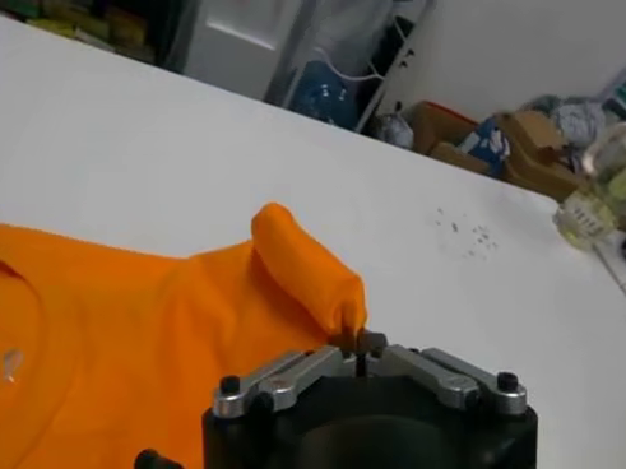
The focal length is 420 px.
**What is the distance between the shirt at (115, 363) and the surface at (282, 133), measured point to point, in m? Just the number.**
0.337

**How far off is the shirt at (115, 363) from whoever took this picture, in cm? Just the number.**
27.8

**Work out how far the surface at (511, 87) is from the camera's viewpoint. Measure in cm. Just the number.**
211.2

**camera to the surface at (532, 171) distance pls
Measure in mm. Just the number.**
1992

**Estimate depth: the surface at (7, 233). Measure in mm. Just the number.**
290

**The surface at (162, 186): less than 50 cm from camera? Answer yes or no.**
Yes.

